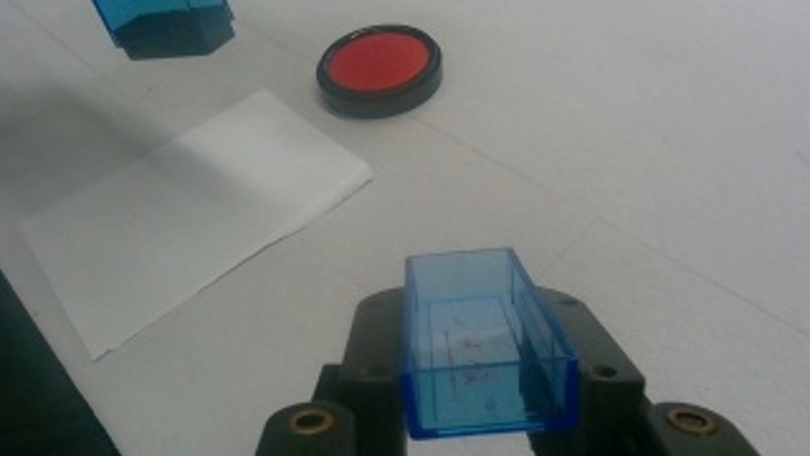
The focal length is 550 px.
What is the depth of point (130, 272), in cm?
24.9
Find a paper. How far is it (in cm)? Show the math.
Location: (178, 219)
Endpoints: (55, 293), (328, 137)
Span in the image = √((328 − 55)² + (293 − 137)²) = 314 px
Actual span ≈ 14.8 cm
Distance = focal length × actual span / span in the image = 550 × 14.8 / 314 = 25.9 cm
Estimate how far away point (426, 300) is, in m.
0.13
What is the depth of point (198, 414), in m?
0.20
